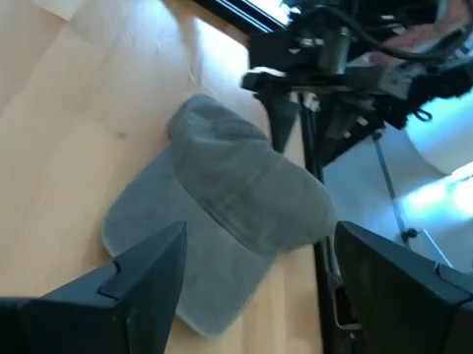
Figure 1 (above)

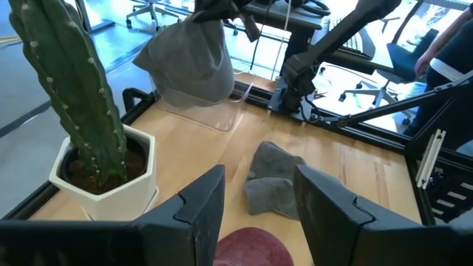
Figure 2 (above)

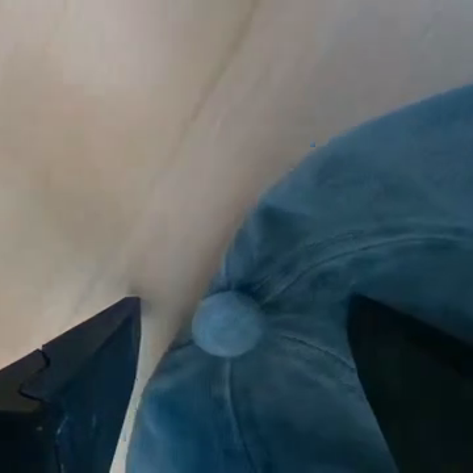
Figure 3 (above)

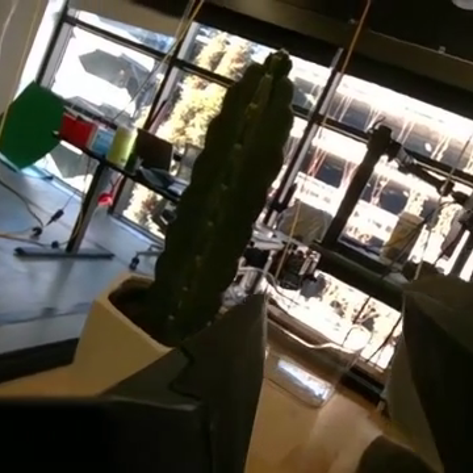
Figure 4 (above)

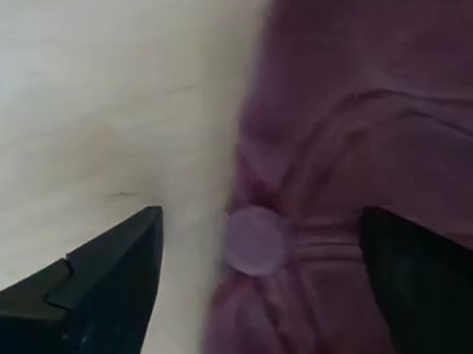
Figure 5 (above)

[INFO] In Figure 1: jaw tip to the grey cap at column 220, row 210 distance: 5.6in.
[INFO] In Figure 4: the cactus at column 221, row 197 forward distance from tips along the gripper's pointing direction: 8.9in.
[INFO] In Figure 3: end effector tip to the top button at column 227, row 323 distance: 0.7in.
